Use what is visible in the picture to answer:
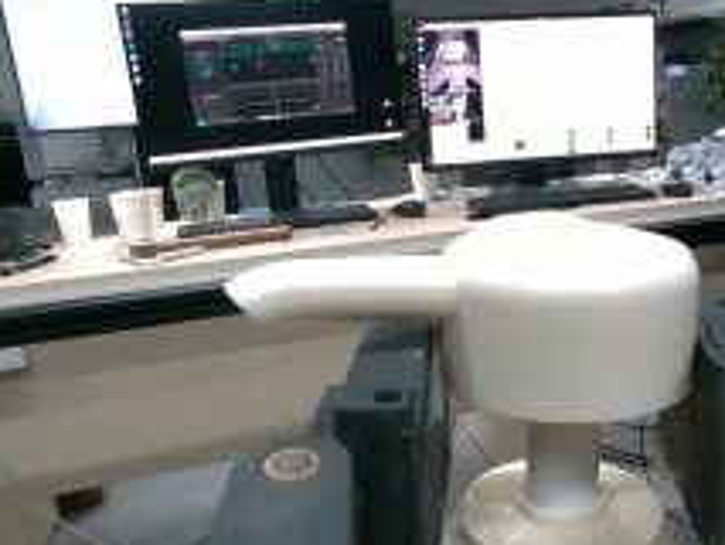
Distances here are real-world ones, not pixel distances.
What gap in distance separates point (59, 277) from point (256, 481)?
4.534 ft

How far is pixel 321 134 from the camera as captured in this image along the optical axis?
1806 mm

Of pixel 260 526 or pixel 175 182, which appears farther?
pixel 175 182

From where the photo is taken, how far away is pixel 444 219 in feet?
5.220

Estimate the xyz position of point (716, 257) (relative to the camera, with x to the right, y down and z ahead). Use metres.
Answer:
(0.824, -0.037, 1.606)

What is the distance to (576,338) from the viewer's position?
8.0cm

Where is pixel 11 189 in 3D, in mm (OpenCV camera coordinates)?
(-2450, -591, 5774)

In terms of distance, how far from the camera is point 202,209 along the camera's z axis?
1829 mm

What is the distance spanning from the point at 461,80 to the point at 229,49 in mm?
522

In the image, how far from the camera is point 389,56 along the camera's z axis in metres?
1.780

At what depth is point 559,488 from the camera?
0.299 ft

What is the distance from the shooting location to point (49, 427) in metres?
1.493

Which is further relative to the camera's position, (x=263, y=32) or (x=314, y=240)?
(x=263, y=32)

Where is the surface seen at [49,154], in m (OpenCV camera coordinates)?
(-1.655, -0.632, 4.345)

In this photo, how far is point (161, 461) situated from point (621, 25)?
1.410m

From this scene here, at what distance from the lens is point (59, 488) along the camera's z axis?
5.020 feet

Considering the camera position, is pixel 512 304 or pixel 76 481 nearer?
pixel 512 304

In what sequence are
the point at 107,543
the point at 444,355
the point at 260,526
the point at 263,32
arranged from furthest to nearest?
the point at 107,543
the point at 263,32
the point at 444,355
the point at 260,526

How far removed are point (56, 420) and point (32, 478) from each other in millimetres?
128

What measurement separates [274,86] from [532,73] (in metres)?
0.603

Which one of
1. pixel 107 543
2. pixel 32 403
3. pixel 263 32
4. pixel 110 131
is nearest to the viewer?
pixel 32 403

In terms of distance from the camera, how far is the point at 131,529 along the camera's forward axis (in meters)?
2.000

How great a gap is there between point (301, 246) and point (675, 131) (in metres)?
4.159
